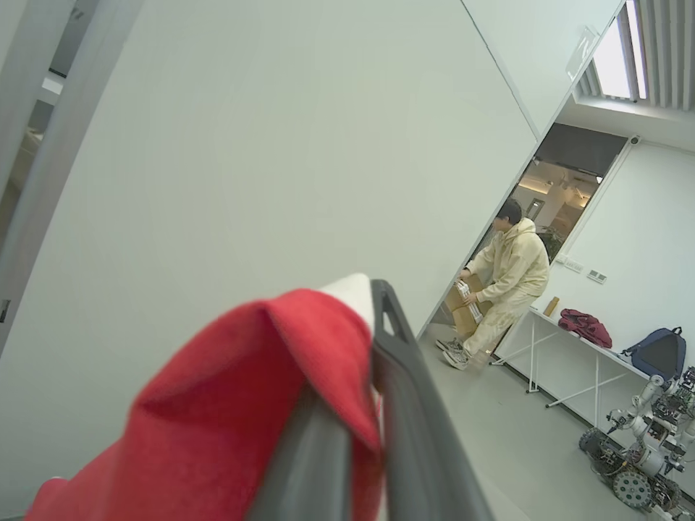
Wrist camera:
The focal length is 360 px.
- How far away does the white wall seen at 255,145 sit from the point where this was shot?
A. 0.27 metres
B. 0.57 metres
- B. 0.57 metres
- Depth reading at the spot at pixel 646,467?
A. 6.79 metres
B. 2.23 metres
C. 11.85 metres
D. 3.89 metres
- B. 2.23 metres
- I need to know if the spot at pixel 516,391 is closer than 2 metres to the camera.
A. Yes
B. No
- B. No
